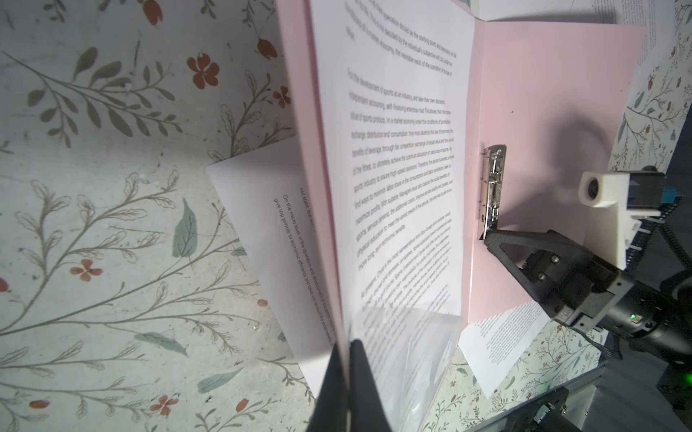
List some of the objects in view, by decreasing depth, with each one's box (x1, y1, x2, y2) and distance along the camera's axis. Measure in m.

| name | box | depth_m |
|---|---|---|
| white printed paper | [459, 301, 550, 398] | 0.347 |
| white printed paper | [207, 138, 335, 396] | 0.168 |

